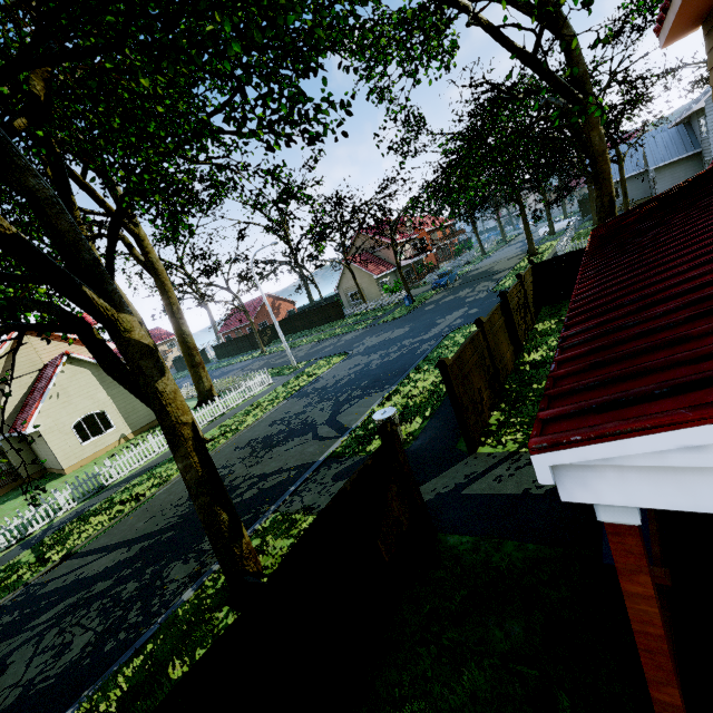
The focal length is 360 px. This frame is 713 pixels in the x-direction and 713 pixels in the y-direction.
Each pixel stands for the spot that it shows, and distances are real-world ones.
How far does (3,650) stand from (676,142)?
48931mm

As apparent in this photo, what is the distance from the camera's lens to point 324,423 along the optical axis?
44.1 ft

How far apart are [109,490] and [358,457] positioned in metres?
12.3

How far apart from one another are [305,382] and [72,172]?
16.0 m

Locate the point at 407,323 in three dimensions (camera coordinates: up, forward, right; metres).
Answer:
(2.40, 26.02, 3.70)

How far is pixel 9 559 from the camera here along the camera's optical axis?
1232 cm

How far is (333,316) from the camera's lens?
44.0m

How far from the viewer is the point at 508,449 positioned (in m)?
7.46

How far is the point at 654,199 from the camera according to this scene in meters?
6.41

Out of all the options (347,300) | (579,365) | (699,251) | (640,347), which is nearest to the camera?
(640,347)

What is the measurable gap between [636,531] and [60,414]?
2704 centimetres

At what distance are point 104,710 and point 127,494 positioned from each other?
10.4 metres

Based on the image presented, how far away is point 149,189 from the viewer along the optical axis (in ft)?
29.5

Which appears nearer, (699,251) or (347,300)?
(699,251)

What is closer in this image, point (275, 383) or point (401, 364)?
point (401, 364)

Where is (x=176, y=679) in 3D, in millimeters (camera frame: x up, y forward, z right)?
(-4955, 5477, -2764)

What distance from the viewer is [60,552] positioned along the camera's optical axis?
37.2ft

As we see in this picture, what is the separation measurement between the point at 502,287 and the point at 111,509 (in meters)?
24.7

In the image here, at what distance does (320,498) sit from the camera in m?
8.66

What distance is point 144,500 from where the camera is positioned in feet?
42.9

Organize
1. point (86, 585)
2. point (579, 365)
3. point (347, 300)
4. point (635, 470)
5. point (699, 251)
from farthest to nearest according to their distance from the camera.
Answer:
point (347, 300) → point (86, 585) → point (699, 251) → point (579, 365) → point (635, 470)

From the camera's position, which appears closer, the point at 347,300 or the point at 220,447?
the point at 220,447

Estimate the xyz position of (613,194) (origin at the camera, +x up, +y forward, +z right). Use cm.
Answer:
(553, 1216, 876)
